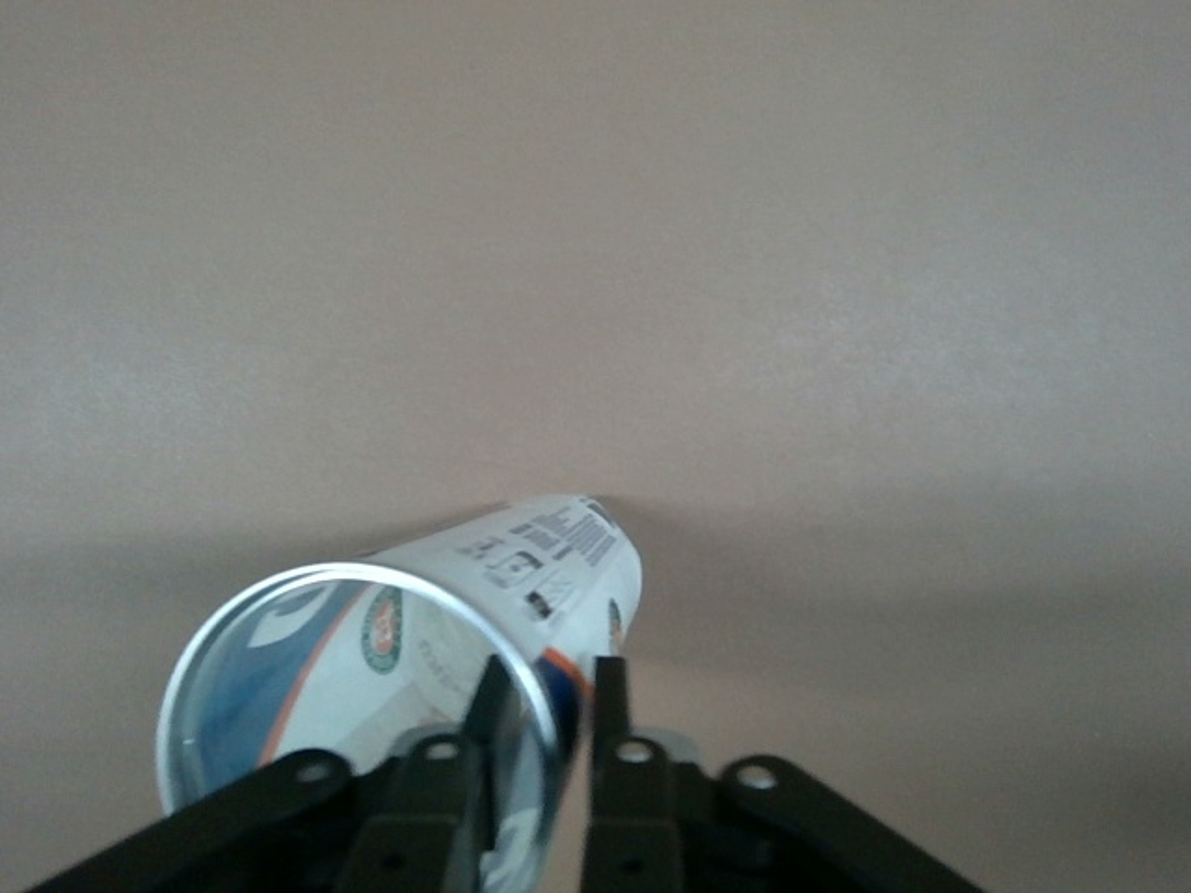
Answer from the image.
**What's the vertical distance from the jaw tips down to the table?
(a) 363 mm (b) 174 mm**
(b)

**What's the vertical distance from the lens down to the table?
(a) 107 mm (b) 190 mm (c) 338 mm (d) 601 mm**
(c)

